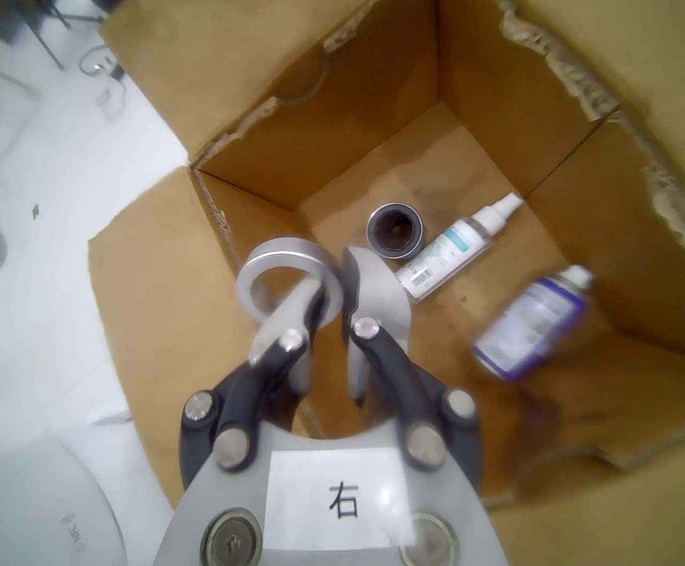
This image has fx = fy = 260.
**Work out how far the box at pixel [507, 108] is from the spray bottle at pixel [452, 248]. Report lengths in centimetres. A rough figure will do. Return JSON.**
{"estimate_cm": 12}

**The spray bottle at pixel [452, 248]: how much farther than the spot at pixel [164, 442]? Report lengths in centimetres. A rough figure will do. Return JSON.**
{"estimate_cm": 7}

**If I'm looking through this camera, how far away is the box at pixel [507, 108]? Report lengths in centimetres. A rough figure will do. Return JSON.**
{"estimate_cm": 18}

